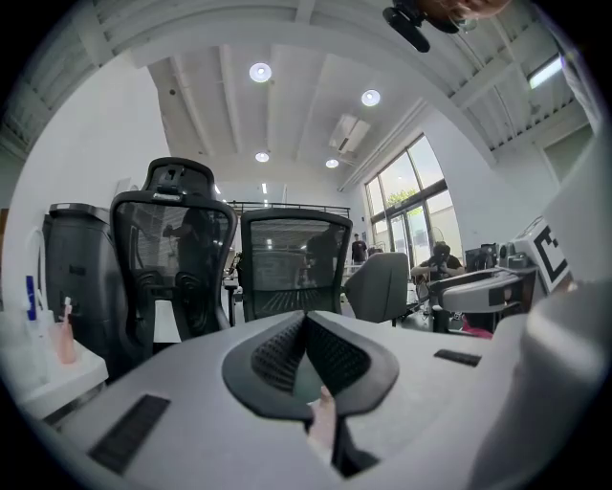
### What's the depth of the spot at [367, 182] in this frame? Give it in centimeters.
619.3 centimeters

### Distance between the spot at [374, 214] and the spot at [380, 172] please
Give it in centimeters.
184.9 centimeters

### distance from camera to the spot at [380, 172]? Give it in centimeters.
538.7 centimeters

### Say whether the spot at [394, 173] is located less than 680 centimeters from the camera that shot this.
yes

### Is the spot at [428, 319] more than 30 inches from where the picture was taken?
yes

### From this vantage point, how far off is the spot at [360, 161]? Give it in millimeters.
5576 millimeters

